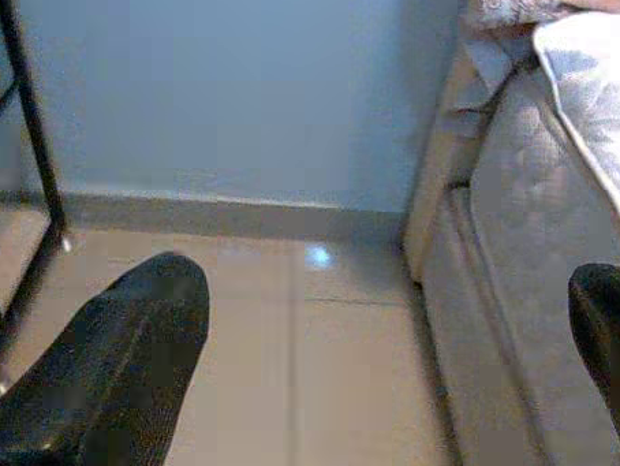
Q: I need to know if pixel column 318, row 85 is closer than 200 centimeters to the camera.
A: Yes
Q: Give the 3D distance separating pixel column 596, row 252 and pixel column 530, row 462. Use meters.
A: Around 0.241 meters, point to point.
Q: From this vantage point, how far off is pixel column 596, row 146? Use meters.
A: Pixel column 596, row 146 sits about 0.525 meters away.
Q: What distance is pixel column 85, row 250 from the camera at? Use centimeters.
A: Approximately 104.4 centimeters.
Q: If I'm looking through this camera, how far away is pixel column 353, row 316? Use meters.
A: It's about 0.978 meters away.
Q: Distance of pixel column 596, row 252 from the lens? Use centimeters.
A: I'd say 48.1 centimeters.
